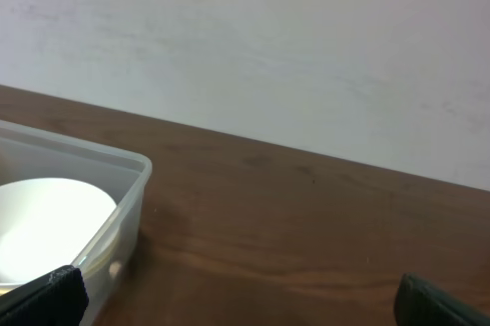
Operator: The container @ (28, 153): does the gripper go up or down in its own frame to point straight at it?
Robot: down
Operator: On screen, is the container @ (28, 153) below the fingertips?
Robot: no
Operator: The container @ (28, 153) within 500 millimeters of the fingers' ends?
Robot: yes
